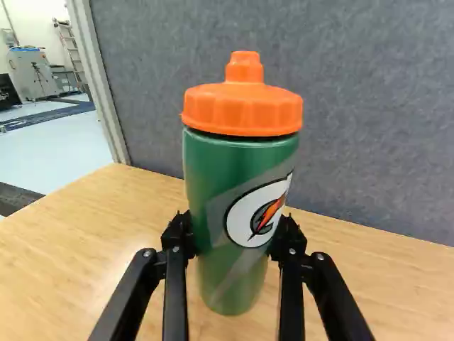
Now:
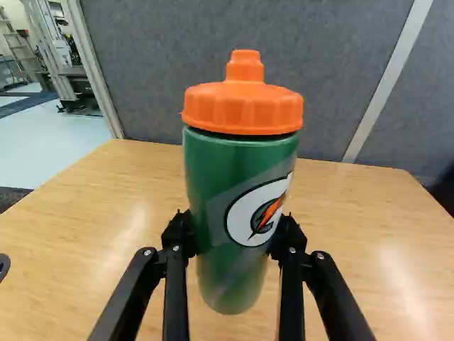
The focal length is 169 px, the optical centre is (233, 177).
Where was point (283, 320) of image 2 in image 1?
on the gripper
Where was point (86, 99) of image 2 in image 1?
hidden
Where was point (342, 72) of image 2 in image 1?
out of view
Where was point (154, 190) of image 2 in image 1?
hidden
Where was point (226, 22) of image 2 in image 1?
out of view
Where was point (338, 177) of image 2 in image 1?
out of view
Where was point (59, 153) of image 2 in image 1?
[88, 160]
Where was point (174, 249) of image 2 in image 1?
on the gripper
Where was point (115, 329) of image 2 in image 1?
on the gripper
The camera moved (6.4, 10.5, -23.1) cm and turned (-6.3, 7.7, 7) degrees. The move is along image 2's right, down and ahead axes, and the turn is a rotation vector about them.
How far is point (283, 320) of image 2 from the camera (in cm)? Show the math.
Match in image 1: it moves with the camera, so can't triangulate
Depth by eye ≈ 8.3 cm
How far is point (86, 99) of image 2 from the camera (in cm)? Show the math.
Match in image 1: hidden, so can't triangulate
Depth by eye ≈ 264.6 cm
